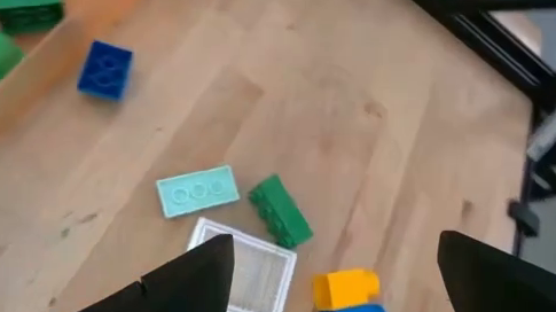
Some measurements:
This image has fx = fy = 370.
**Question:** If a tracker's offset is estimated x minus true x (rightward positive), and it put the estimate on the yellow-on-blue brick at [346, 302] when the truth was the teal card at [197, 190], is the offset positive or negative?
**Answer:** positive

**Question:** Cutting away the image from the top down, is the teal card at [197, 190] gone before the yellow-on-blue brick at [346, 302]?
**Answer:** yes

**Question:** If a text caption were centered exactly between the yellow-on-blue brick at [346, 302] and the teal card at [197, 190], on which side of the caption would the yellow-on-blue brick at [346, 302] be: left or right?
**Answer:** right

